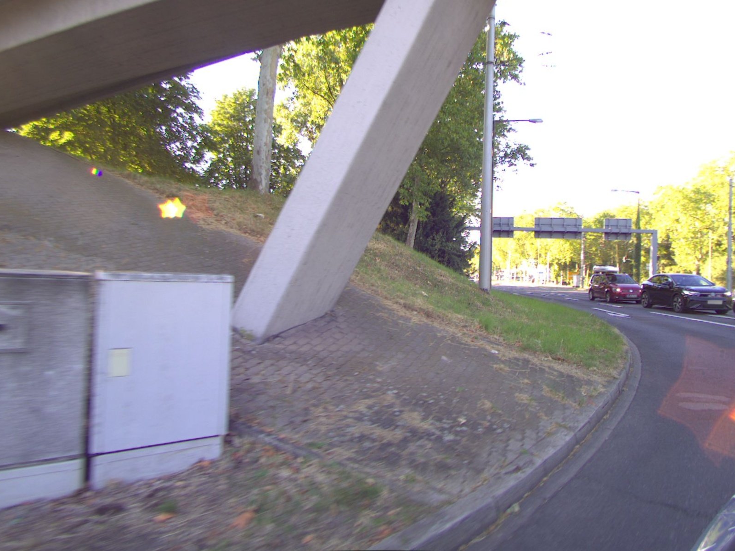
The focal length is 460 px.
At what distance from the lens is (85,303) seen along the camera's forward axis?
9.37 feet

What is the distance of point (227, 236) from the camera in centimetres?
790

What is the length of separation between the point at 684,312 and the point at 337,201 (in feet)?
56.5

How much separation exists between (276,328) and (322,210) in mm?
1411

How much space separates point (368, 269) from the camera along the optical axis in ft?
28.4

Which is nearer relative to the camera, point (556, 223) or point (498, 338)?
point (498, 338)

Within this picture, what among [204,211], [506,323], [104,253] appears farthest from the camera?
[204,211]

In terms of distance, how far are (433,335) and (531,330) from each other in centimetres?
251

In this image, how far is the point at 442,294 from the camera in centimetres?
977

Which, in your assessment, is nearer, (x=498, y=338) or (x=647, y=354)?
(x=498, y=338)

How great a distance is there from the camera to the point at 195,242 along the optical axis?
283 inches

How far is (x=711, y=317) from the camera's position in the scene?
49.1 feet

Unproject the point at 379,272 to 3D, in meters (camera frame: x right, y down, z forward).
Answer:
(0.24, -0.07, 9.05)

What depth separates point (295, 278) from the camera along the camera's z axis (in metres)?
4.96

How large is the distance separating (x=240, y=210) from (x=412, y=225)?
15174 millimetres

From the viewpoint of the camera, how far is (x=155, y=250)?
21.4ft

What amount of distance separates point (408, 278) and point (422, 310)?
10.6 ft

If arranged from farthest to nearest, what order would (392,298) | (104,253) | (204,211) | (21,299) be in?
(204,211)
(392,298)
(104,253)
(21,299)

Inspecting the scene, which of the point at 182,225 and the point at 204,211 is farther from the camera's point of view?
the point at 204,211

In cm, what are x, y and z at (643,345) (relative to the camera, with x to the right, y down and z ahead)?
(570, 138, 924)

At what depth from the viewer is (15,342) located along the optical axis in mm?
2666

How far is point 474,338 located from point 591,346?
232cm

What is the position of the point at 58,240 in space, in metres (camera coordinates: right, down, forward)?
(-4.02, -0.44, 6.06)
